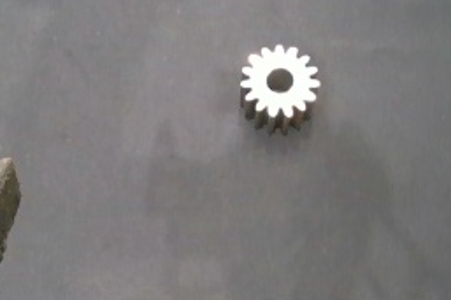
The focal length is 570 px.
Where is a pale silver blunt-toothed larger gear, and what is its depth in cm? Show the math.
Location: (279, 85)
Endpoints: (241, 83), (314, 92)
Size in pixels = √((314 − 241)² + (92 − 83)²) = 74 px
Real size ≈ 3.9 cm
Depth = focal length × real size / size in pixels = 570 × 3.9 / 74 = 30.0 cm
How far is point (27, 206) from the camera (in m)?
0.33
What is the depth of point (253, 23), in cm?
34.2
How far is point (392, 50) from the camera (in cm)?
33.2
